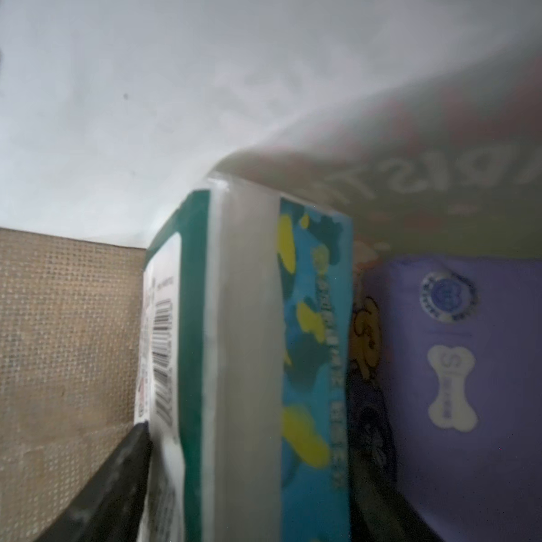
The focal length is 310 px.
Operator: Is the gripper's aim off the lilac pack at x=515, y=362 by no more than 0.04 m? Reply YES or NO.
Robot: NO
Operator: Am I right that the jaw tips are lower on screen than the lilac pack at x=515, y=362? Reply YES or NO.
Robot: YES
